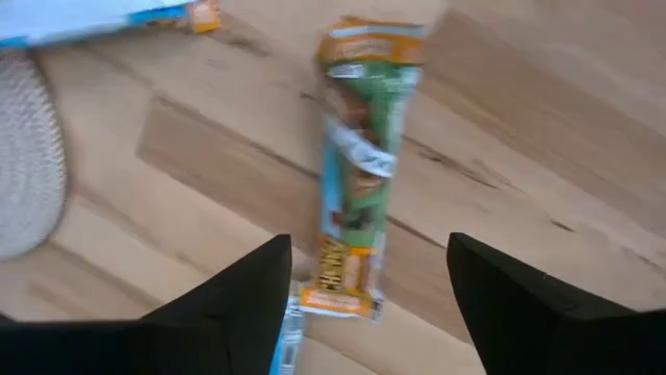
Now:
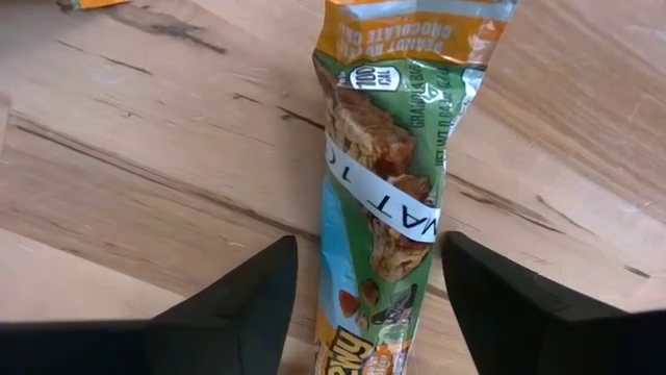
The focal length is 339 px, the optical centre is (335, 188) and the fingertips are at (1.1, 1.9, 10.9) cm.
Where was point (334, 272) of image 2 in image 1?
[326, 198]
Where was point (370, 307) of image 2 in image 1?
[347, 215]
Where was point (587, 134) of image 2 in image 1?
[506, 114]
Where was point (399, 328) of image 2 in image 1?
[367, 236]
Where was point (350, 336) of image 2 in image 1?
[332, 240]
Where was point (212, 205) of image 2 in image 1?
[258, 152]
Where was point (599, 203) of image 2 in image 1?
[526, 168]
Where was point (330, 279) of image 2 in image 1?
[323, 203]
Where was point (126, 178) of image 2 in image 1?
[213, 133]
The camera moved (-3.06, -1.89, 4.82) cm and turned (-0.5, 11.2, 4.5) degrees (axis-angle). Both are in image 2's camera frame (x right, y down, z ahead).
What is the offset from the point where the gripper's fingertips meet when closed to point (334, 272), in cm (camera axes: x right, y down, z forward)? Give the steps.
Same point in image 1: (326, 198)
Lens distortion: small
Without the rotation = (326, 198) rotated by (0.5, -11.2, -4.5) degrees = (259, 199)
Shift in x = 259 - 334 = -75 px
Pixels from centre = 259 - 335 = -76 px
Depth = (focal length × move right - pixels from centre × move ahead) / shift = (339 × (-3.06) - (-76) × 4.82) / (-75) = (-1037.34 - (-366.32)) / (-75) = -671.02 / (-75) = 8.9 cm
Right of the camera = (x - centre x) × depth / focal length = (334 - 335) × 8.9 / 339 = 0.0 cm
Down from the camera = (y - centre y) × depth / focal length = (272 - 188) × 8.9 / 339 = 2.2 cm
Offset = (right, down, depth) - fingertips = (0.0, 2.2, 8.9) - (1.1, 1.9, 10.9) = (-1.1, 0.3, -2.0) cm
Between the fingers? yes
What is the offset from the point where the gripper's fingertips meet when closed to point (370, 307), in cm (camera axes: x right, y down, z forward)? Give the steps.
Same point in image 1: (347, 215)
Lens distortion: small
Without the rotation = (347, 215) rotated by (0.5, -11.2, -4.5) degrees = (282, 214)
Shift in y = 214 - 307 = -93 px
Pixels from centre = 214 - 188 = 26 px
Depth = (focal length × move down - pixels from centre × move ahead) / shift = (339 × (-1.89) - 26 × 4.82) / (-93) = (-640.71 - 125.32) / (-93) = -766.03 / (-93) = 8.2 cm
Right of the camera = (x - centre x) × depth / focal length = (370 - 335) × 8.2 / 339 = 0.8 cm
Down from the camera = (y - centre y) × depth / focal length = (307 - 188) × 8.2 / 339 = 2.9 cm
Offset = (right, down, depth) - fingertips = (0.8, 2.9, 8.2) - (1.1, 1.9, 10.9) = (-0.3, 1.0, -2.7) cm
Between the fingers? maybe
